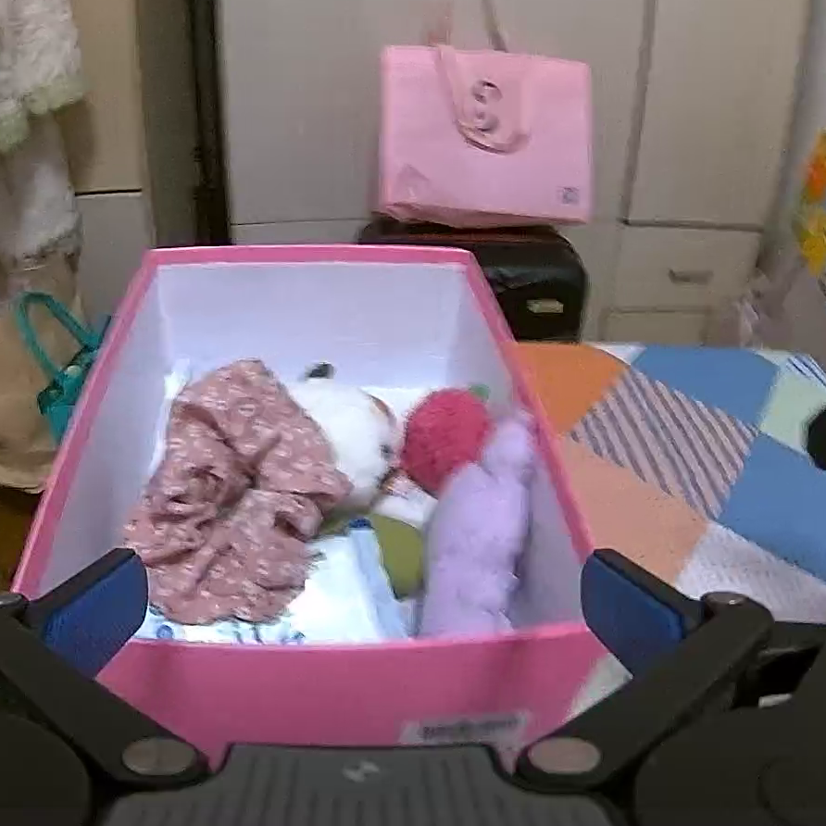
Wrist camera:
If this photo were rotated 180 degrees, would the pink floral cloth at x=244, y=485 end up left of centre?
no

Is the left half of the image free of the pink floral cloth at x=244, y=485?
no

